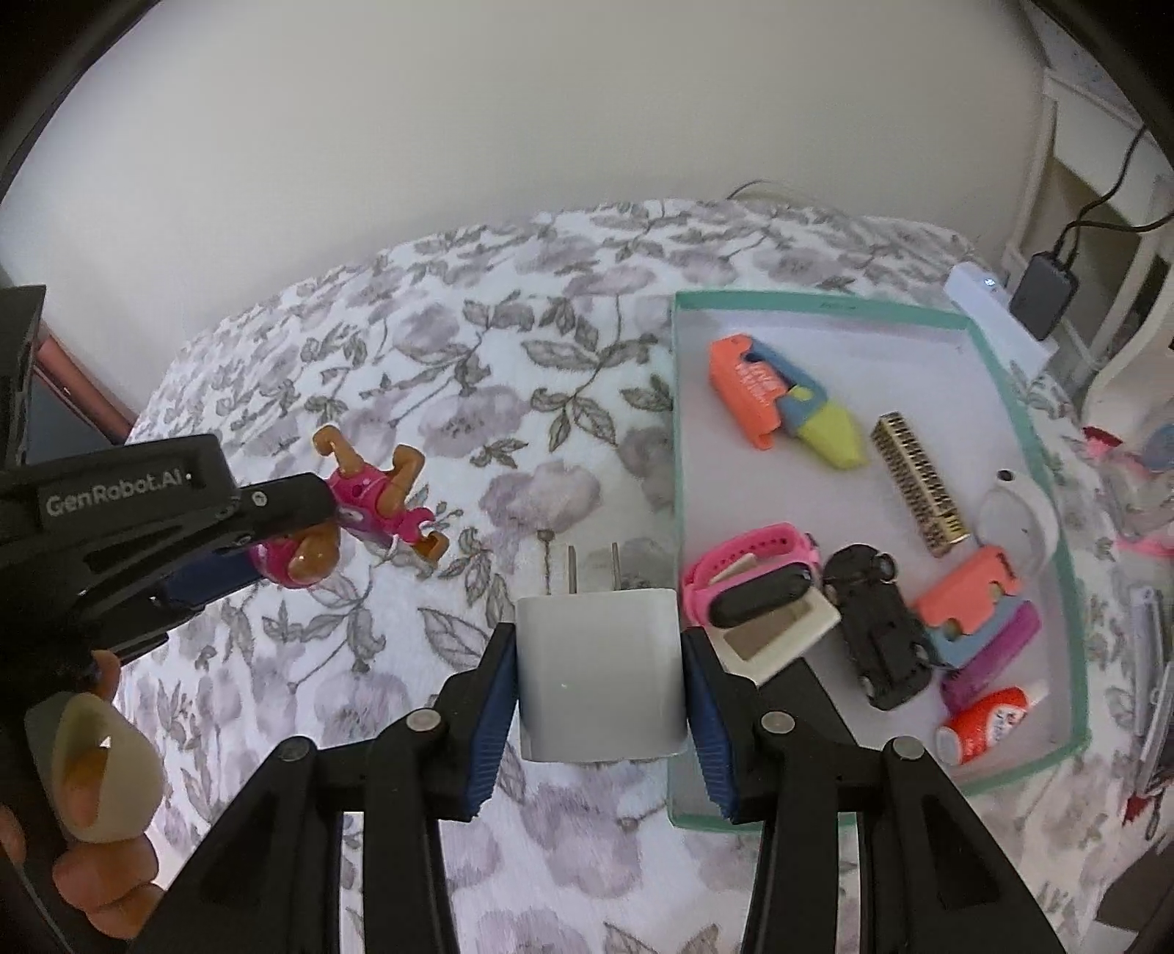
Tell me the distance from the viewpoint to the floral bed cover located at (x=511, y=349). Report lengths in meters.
Roughly 0.312 m from the viewpoint.

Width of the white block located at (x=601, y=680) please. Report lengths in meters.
0.041 m or so.

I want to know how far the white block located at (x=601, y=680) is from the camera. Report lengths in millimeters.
Close to 105 mm.

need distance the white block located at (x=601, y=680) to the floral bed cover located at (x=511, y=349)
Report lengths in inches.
approx 10.7 in

